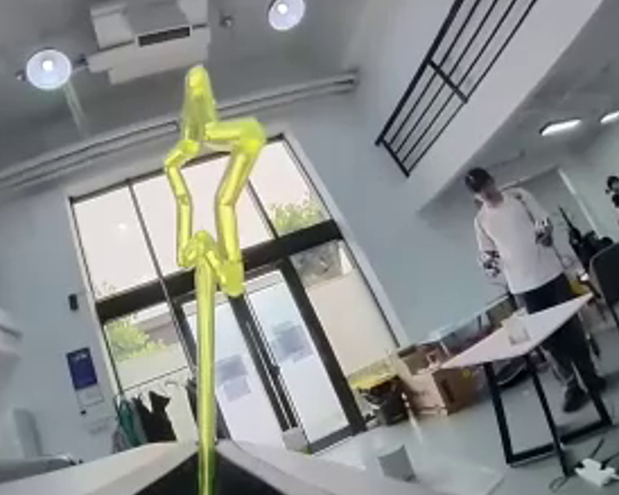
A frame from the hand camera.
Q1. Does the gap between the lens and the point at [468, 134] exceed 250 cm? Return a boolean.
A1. true

